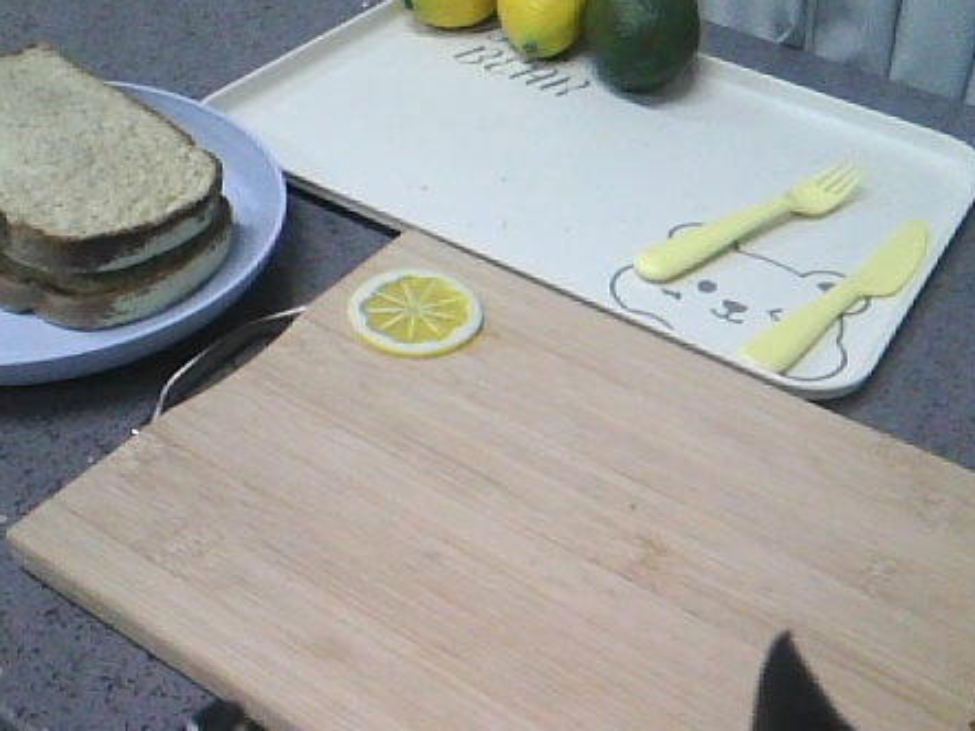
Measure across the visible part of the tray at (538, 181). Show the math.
Real size ≈ 38.0 cm
Edge pixels: (319, 36), (926, 286)
Size in the image = sqrt((926 - 319)^2 + (286 - 36)^2) = 656 px
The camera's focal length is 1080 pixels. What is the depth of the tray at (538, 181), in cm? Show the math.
Distance = focal length * real size / size in the image = 1080 * 38.0 / 656 = 62.6 cm
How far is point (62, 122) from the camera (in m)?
0.480
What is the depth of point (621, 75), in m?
0.638
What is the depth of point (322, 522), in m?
0.385
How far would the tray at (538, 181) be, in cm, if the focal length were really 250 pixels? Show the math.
Distance = focal length * real size / size in the image = 250 * 38.0 / 656 = 14.5 cm
